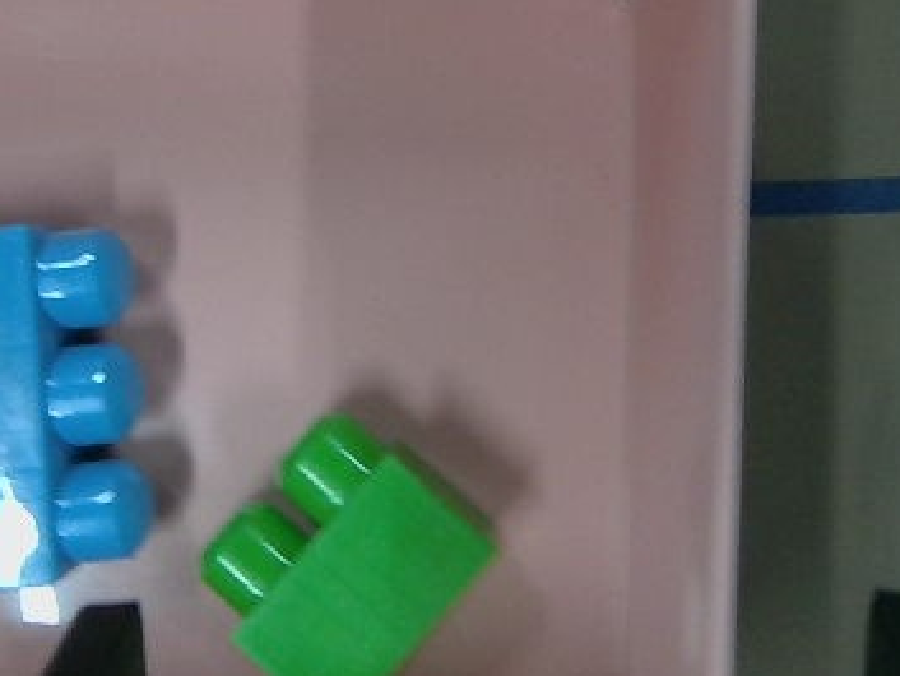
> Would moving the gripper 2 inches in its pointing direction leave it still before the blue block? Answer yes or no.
yes
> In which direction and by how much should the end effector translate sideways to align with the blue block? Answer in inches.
4.5 inches left
